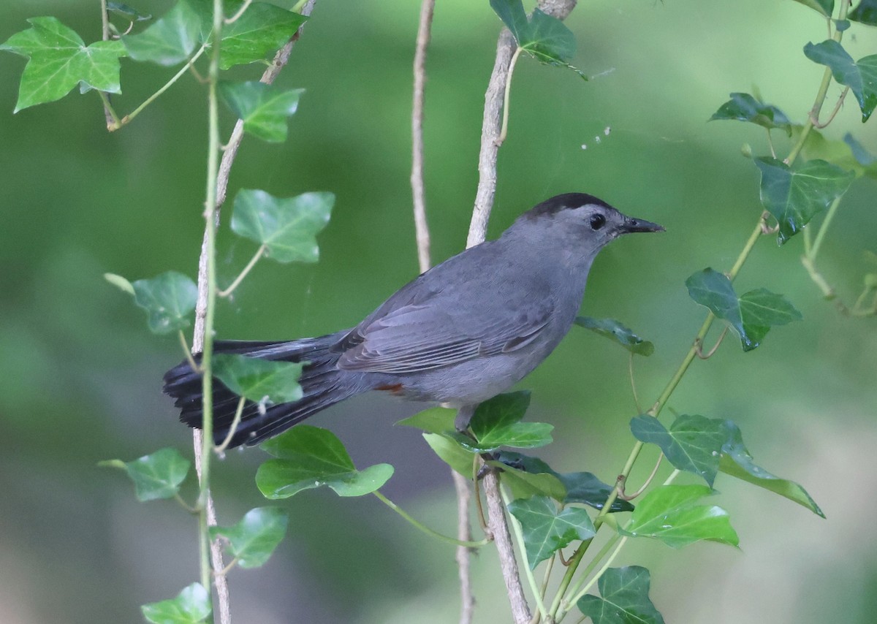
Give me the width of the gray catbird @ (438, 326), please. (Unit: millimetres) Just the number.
63
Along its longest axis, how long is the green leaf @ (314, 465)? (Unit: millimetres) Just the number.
45
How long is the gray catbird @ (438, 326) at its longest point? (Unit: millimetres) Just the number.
233
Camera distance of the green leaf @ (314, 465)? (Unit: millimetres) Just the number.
423
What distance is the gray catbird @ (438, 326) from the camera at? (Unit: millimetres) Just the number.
537
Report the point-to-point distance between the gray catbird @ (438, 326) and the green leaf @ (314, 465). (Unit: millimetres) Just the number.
131
